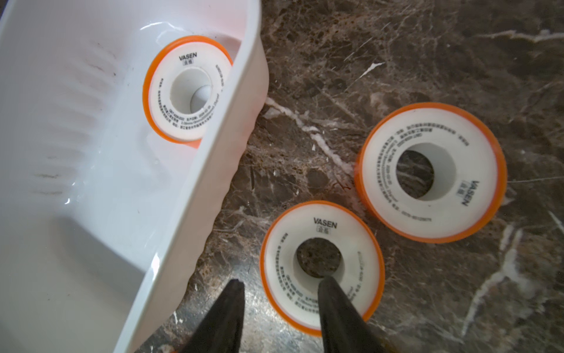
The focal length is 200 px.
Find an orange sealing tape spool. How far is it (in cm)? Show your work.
Pixel: (189, 70)
Opposite edges: (162, 137), (202, 36)
Apparent size = √((202 − 162)² + (137 − 36)²) = 109 px
Real size ≈ 7.2 cm
Distance = focal length × real size ÷ apparent size = 200 × 7.2 ÷ 109 = 13.2 cm
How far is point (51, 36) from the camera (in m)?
0.142
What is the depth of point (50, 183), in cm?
17.1
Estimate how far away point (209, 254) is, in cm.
15.5
